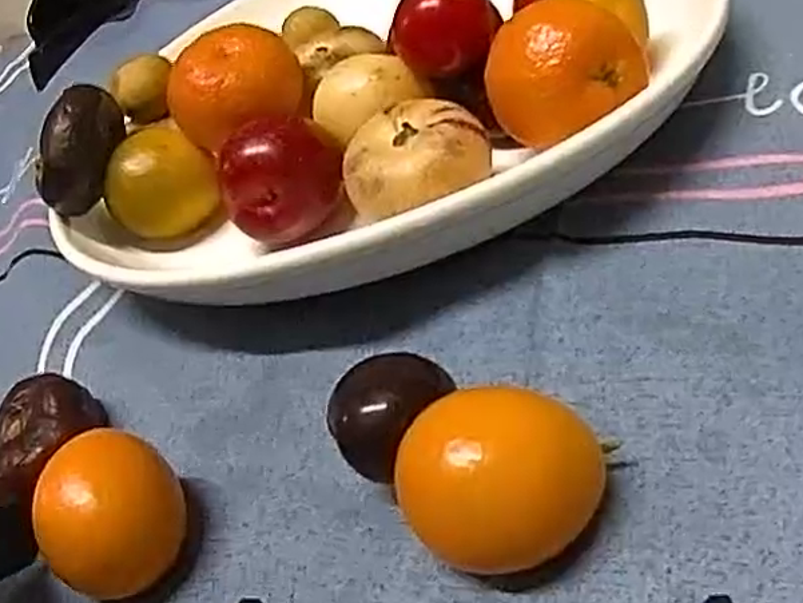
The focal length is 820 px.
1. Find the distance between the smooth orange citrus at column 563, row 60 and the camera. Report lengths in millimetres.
Around 202 mm.
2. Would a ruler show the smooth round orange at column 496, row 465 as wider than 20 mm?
Yes.
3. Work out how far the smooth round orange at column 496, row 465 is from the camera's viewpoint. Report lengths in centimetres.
Around 14.2 cm.
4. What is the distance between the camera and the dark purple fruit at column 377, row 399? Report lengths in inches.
Around 6.6 in.
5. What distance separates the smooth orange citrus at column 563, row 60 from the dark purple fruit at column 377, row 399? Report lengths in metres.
Around 0.104 m.
